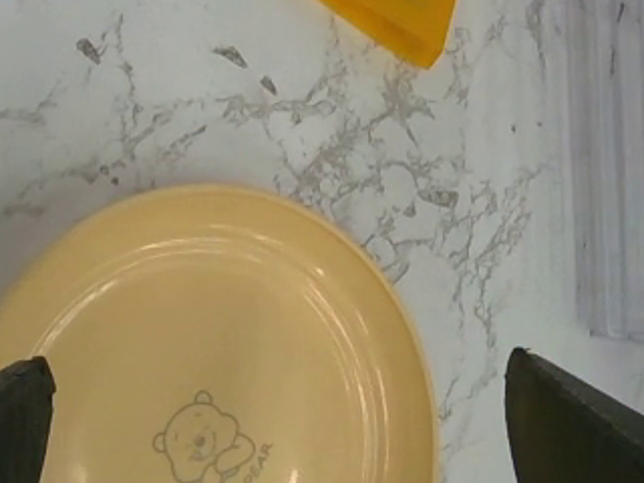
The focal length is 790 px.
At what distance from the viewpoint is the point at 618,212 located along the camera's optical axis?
48.2 centimetres

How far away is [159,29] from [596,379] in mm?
306

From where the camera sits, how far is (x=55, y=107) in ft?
0.930

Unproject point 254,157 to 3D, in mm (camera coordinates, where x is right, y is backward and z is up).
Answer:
(-29, -332, 35)

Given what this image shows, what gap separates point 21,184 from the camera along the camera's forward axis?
27.2 cm

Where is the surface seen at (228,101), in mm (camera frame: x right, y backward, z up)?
(-39, -328, 58)

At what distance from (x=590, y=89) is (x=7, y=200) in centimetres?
34.9

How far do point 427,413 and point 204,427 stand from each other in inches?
3.83

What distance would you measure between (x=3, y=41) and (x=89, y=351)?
0.373 ft

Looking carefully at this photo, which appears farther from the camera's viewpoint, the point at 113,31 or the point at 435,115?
the point at 435,115

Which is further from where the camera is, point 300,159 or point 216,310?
point 300,159

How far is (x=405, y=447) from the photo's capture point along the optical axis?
33.4 centimetres

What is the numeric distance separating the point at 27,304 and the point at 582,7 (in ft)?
1.244

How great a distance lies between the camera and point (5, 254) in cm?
26.6

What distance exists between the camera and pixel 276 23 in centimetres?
34.8

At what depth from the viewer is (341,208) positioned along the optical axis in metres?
0.356

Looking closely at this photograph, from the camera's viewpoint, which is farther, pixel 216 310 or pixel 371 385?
pixel 371 385

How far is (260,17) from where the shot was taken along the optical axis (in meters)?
0.343

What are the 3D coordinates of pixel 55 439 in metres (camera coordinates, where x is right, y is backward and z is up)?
(-0.091, -0.262, -0.068)

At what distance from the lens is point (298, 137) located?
0.347 m

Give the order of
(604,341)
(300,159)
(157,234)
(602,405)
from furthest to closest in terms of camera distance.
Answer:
(604,341) → (300,159) → (157,234) → (602,405)

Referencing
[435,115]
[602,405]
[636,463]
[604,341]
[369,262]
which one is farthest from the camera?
[604,341]

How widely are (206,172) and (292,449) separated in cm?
11.8
